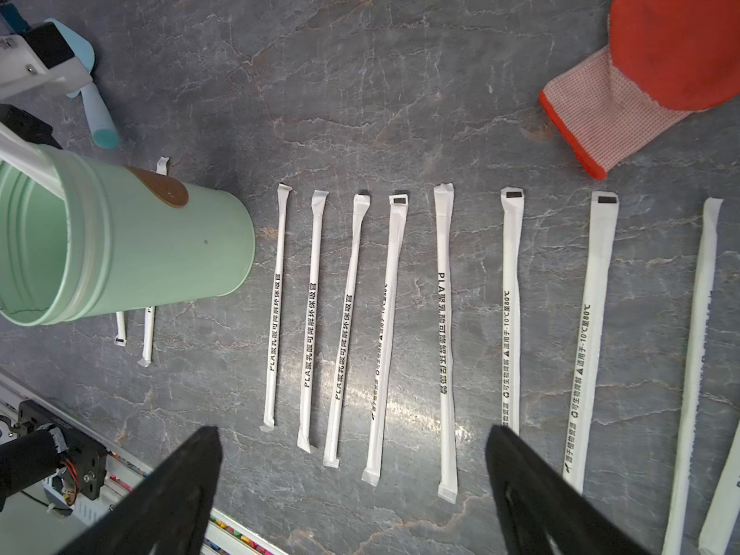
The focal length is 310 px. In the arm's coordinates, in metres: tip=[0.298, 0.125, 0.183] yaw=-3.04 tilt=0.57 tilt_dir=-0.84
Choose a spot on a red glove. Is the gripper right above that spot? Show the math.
Red glove: pixel (688, 52)
Going straight down, the gripper lands at: (425, 334)
Gap right in the picture ≈ 0.153 m
Gap up in the picture ≈ 0.169 m
Picture right, in the arm's axes = (cos(yaw), sin(yaw)) = (cos(-3.04), sin(-3.04)) = (-0.995, -0.101)
Picture up, in the arm's axes = (-sin(yaw), cos(yaw)) = (0.101, -0.995)
Move = gap right * picture right + gap up * picture up = 0.153 * (-0.995, -0.101) + 0.169 * (0.101, -0.995) = (-0.135, -0.184) m
New position = tip + move = (0.298, 0.125) + (-0.135, -0.184) = (0.163, -0.059) m
Length of the move = sqrt((-0.135)^2 + (-0.184)^2) = 0.228 m
Lined up (within 0.02 m)? 0.228 >= 0.02, so no
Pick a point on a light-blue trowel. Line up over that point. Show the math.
Light-blue trowel: pixel (105, 135)
Going straight down, the gripper lands at: (425, 334)
Gap right in the picture ≈ -0.357 m
Gap up in the picture ≈ 0.191 m
Picture right, in the arm's axes = (cos(yaw), sin(yaw)) = (cos(-3.04), sin(-3.04)) = (-0.995, -0.101)
Picture up, in the arm's axes = (-sin(yaw), cos(yaw)) = (0.101, -0.995)
Move = gap right * picture right + gap up * picture up = -0.357 * (-0.995, -0.101) + 0.191 * (0.101, -0.995) = (0.375, -0.154) m
New position = tip + move = (0.298, 0.125) + (0.375, -0.154) = (0.673, -0.029) m
Length of the move = sqrt(0.375^2 + (-0.154)^2) = 0.405 m
Lined up before the move (within 0.02 m)? 0.405 >= 0.02, so no
